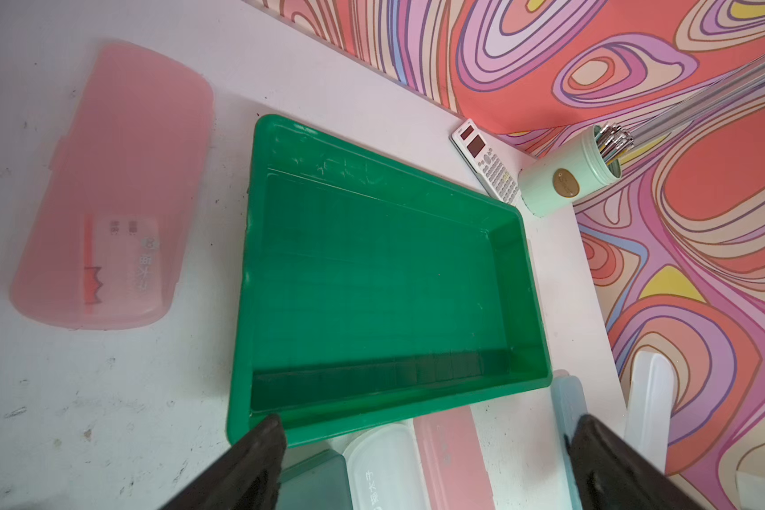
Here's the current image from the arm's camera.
Q1. What tool-frame translation puts the tip on the pink case at (115, 186)?
A1. 22.7 cm left, 3.6 cm up, 15.5 cm forward

